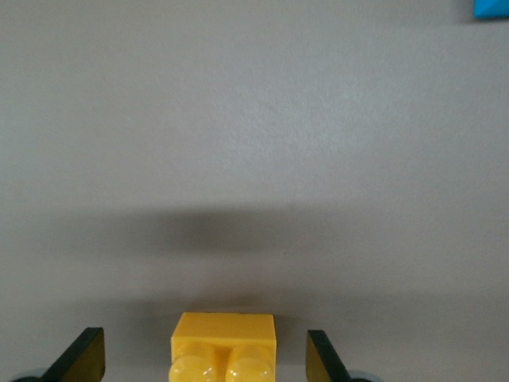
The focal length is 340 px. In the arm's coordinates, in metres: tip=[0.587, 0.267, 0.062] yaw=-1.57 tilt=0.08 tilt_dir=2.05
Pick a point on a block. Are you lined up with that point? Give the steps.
Block: pixel (219, 348)
Going straight down, the gripper lands at: (220, 285)
Gap right in the picture ≈ 0.002 m
Gap up in the picture ≈ -0.025 m
Picture right, in the arm's axes = (cos(yaw), sin(yaw)) = (cos(-1.57), sin(-1.57)) = (0.001, -1.000)
Picture up, in the arm's axes = (-sin(yaw), cos(yaw)) = (1.000, 0.001)
Move = gap right × picture right + gap up × picture up = 0.002 × (0.001, -1.000) + (-0.025) × (1.000, 0.001) = (-0.025, -0.002) m
New position = tip + move = (0.587, 0.267) + (-0.025, -0.002) = (0.562, 0.265) m
Distance to move = √((-0.025)² + (-0.002)²) = 0.025 m
Lined up (within 0.02 m)? 0.025 ≥ 0.02, so no
